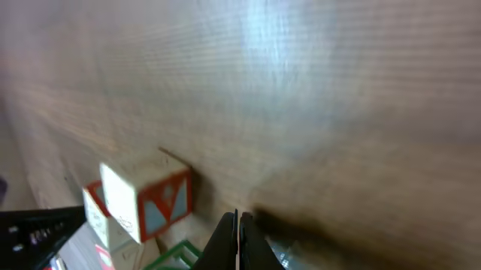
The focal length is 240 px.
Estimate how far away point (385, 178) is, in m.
0.062
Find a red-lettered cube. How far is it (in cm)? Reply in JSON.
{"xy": [146, 177], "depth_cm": 10.5}
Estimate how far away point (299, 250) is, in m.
0.087
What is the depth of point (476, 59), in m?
0.046
